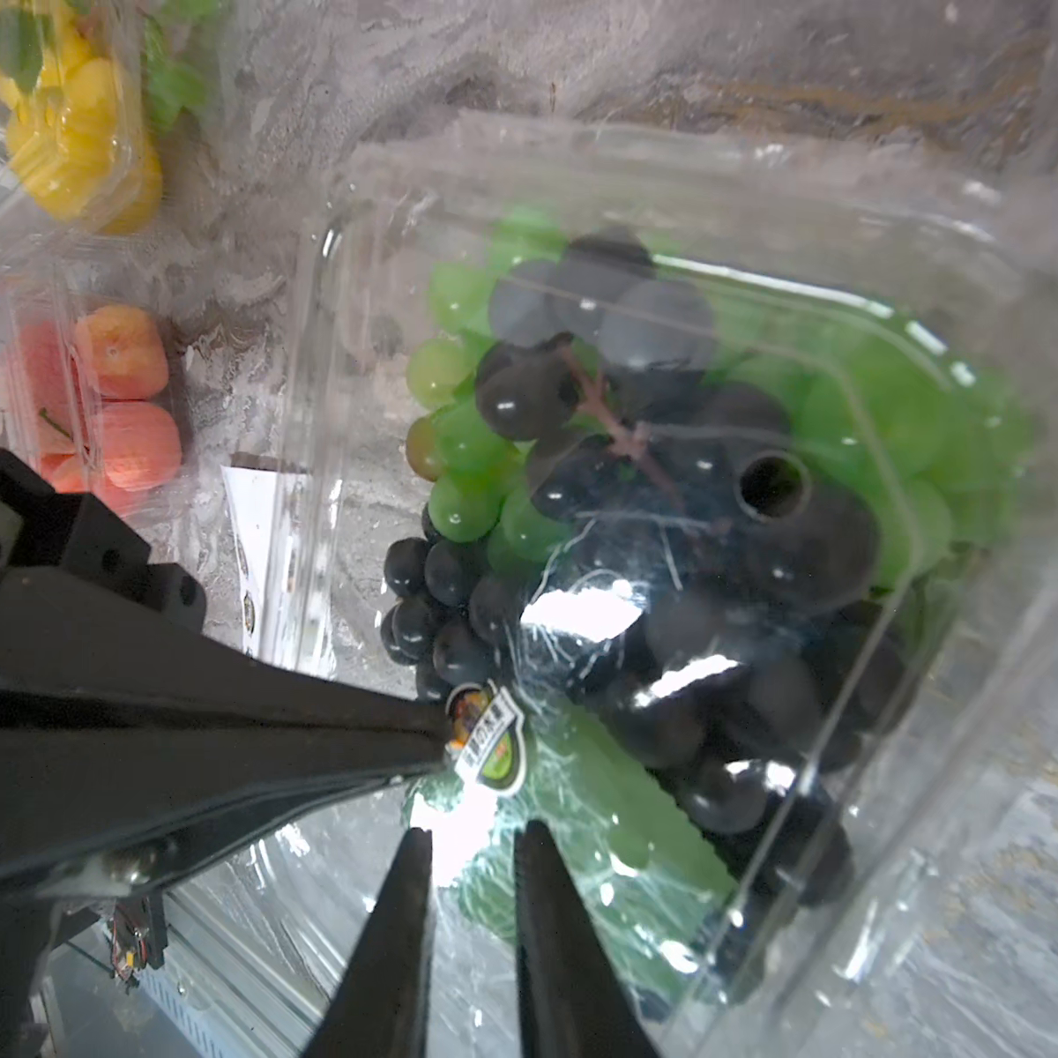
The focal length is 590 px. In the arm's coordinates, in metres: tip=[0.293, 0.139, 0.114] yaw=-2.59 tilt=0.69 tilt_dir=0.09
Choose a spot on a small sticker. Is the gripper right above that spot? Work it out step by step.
Small sticker: at (488, 737)
Spot straight below the gripper: (688, 653)
Error right in the image: about -0.018 m
Error up in the image: about 0.003 m
Image right, in the arm's axes = (cos(yaw), sin(yaw)) = (cos(-2.59), sin(-2.59)) = (-0.852, -0.524)
Image up, in the arm's axes = (-sin(yaw), cos(yaw)) = (0.524, -0.852)
Move = error right * image right + error up * image up = -0.018 * (-0.852, -0.524) + 0.003 * (0.524, -0.852) = (0.017, 0.007) m
Goal = tip + move = (0.293, 0.139) + (0.017, 0.007) = (0.310, 0.146) m
Length of the move = sqrt(0.017^2 + 0.007^2) = 0.018 m
Lined up (within 0.02 m)? 0.018 < 0.02, so yes
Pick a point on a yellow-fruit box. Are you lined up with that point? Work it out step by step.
Yellow-fruit box: at (71, 120)
Spot straight below the gripper: (688, 653)
Error right in the image: about -0.255 m
Error up in the image: about 0.178 m
Image right, in the arm's axes = (cos(yaw), sin(yaw)) = (cos(-2.59), sin(-2.59)) = (-0.852, -0.524)
Image up, in the arm's axes = (-sin(yaw), cos(yaw)) = (0.524, -0.852)
Move = error right * image right + error up * image up = -0.255 * (-0.852, -0.524) + 0.178 * (0.524, -0.852) = (0.311, -0.018) m
Goal = tip + move = (0.293, 0.139) + (0.311, -0.018) = (0.604, 0.121) m
Length of the move = sqrt(0.311^2 + (-0.018)^2) = 0.312 m
Lined up (within 0.02 m)? 0.312 >= 0.02, so no
